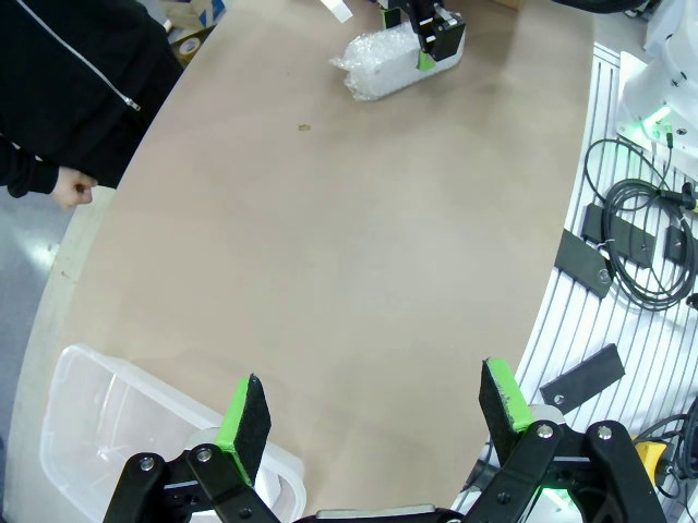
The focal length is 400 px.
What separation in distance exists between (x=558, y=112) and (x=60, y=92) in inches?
28.96

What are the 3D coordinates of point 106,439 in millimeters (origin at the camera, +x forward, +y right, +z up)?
(450, -345, -247)

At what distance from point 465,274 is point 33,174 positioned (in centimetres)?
70.2

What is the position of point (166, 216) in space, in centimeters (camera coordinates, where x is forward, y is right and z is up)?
(49.8, -24.8, 6.8)

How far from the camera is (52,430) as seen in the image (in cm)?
36.4

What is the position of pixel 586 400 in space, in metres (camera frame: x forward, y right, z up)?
(0.516, 0.372, -0.211)

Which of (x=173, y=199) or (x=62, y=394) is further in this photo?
(x=173, y=199)

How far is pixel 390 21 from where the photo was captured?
43.2 centimetres

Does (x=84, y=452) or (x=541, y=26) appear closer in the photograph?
(x=84, y=452)

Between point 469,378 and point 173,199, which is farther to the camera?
point 173,199

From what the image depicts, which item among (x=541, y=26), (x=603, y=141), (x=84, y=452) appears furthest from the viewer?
(x=603, y=141)

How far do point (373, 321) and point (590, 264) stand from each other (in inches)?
15.07

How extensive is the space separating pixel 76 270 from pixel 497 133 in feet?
5.755

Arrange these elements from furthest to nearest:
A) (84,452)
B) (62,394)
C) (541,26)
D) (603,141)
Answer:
(603,141)
(541,26)
(84,452)
(62,394)

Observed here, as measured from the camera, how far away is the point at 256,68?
526 millimetres

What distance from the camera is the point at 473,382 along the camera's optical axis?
42.4 cm

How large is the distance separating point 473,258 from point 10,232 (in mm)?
2272

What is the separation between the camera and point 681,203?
0.534 m

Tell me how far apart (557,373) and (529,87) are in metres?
0.433

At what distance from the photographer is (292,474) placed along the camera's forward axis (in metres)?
0.331

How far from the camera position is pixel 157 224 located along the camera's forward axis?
0.497m

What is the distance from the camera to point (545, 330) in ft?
1.839

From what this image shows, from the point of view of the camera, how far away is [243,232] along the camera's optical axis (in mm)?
481
